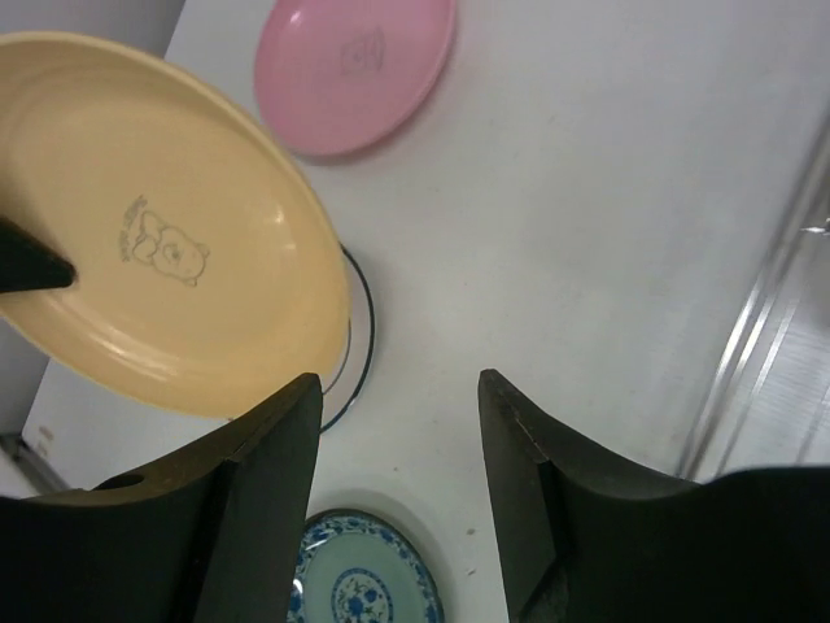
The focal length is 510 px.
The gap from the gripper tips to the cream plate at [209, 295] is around 15.9 centimetres.
